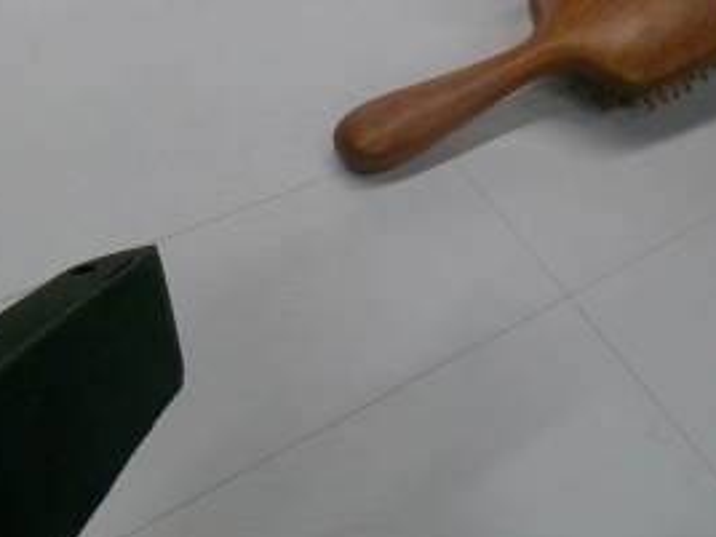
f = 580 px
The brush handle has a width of 0.9 inches.
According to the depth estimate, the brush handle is 9.1 inches from the camera.
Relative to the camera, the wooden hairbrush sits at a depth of 9.5 inches.
